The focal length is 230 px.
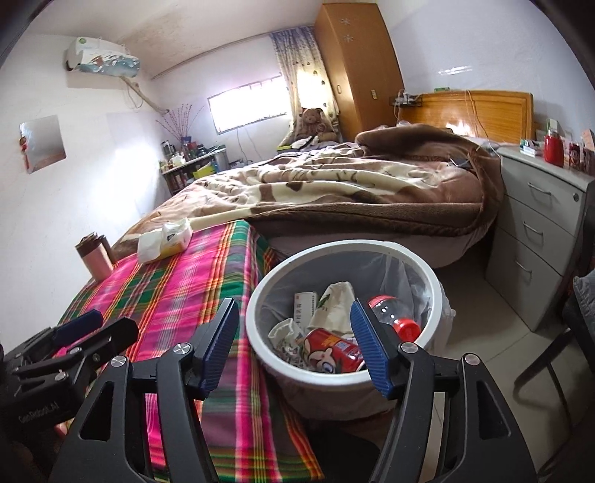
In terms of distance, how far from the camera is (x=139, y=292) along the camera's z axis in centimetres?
38.9

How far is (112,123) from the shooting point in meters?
1.413

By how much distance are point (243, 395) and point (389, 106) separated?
2.284m

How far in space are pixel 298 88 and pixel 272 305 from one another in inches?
105.26

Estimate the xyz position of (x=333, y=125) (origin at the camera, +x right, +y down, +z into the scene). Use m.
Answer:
(0.488, -1.431, 2.417)

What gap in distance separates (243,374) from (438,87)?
1.984 metres

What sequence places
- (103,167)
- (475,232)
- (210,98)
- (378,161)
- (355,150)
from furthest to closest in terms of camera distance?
(210,98) > (103,167) > (355,150) > (378,161) > (475,232)

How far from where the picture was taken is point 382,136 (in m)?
1.032

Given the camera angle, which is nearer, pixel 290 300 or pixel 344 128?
pixel 290 300

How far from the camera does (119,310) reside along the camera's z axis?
0.352 metres

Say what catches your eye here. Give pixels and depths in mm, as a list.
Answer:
- small carton [303, 305]: 344 mm
- red cap [408, 330]: 194 mm
- white trash bin [260, 297]: 306 mm
- crumpled wrapper [335, 297]: 351 mm
- red can [331, 353]: 234 mm

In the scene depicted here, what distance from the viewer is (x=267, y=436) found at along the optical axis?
15.0 centimetres

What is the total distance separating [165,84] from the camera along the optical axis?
2102mm

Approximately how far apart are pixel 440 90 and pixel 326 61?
4.784ft

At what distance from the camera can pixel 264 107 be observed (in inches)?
95.08

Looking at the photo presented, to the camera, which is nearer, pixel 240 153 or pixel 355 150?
pixel 355 150

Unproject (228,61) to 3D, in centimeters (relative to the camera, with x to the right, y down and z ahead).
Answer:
(-78.2, -229.4, 206.9)

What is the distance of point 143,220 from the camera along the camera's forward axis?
0.957m
